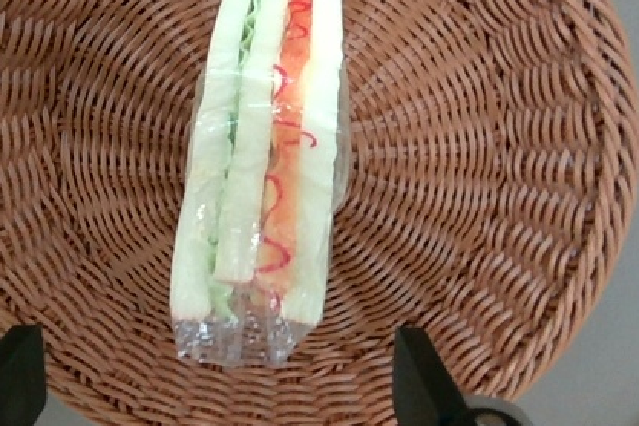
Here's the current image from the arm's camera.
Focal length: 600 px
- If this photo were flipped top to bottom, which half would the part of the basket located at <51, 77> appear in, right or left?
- left
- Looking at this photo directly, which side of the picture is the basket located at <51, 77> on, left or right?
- left
